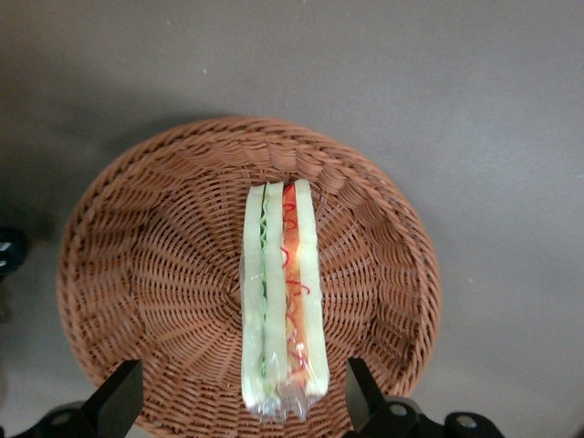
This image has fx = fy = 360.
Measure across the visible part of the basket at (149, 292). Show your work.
True size ≈ 28.1 cm
Opposite edges: (57, 277), (438, 277)
Size in pixels = 438 − 57 = 381 px
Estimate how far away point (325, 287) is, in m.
0.296
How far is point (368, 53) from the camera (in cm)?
26.4
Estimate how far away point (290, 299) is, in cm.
21.6
